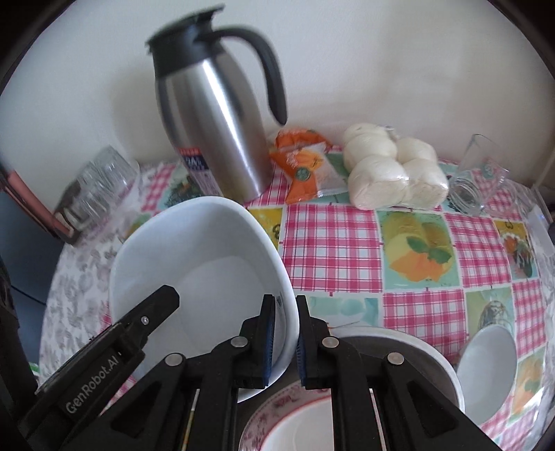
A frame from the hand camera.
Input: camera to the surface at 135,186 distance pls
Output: Roughly 38.7 cm.
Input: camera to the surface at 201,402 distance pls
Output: Roughly 4.4 cm.
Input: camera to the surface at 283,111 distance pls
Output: Roughly 19.7 cm.
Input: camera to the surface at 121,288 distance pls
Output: Roughly 10.6 cm.
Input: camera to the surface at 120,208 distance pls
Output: Roughly 35.3 cm.
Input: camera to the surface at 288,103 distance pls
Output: Roughly 32.0 cm.
